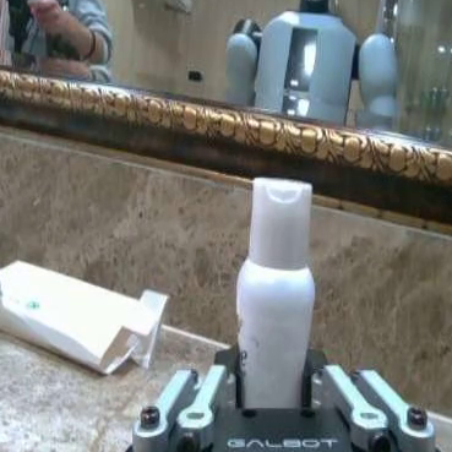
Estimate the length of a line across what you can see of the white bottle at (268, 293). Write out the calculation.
Physical span ≈ 3.6 cm
Opposite edges: (237, 293), (315, 293)
Apparent span = 315 − 237 = 78 px
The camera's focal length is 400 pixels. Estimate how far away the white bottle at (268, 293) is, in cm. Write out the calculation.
Depth = focal length × physical span ÷ apparent span = 400 × 3.6 ÷ 78 = 18.5 cm
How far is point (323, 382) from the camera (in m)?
0.170
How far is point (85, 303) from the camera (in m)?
0.341
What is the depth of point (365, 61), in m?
1.144
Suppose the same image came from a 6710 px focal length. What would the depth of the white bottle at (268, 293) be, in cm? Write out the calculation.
Depth = focal length × physical span ÷ apparent span = 6710 × 3.6 ÷ 78 = 309.7 cm
